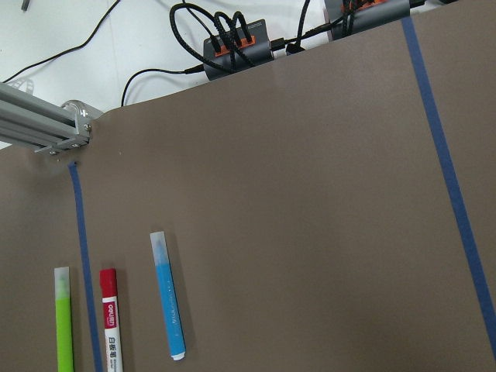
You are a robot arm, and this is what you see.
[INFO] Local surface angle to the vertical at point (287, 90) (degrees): 90
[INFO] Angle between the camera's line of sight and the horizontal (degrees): 73
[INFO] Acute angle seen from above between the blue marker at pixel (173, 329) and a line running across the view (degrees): 76
